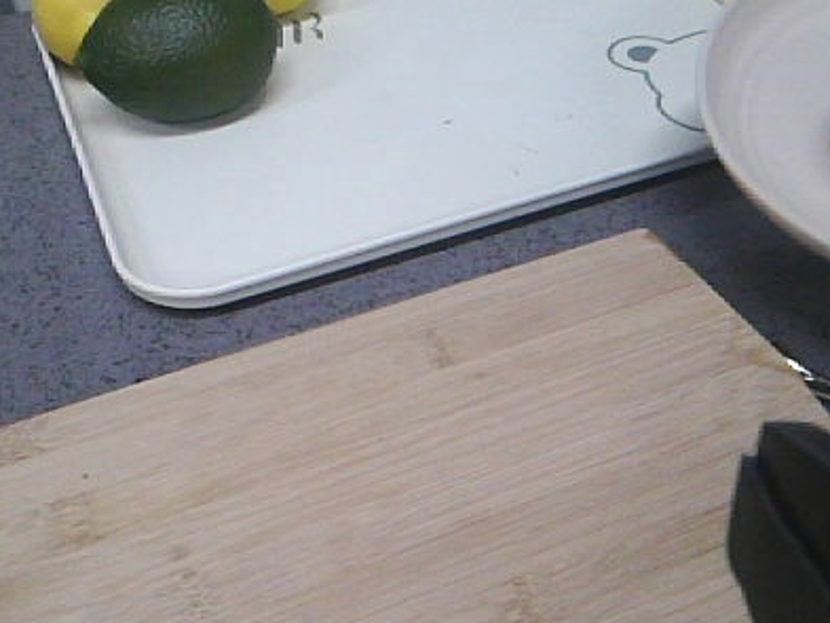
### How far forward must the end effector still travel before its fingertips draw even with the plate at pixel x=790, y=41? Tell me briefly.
The plate at pixel x=790, y=41: 29.2 cm.

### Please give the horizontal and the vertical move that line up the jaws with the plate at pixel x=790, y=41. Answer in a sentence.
Jog 16.6 cm to the right and 1.1 cm up.

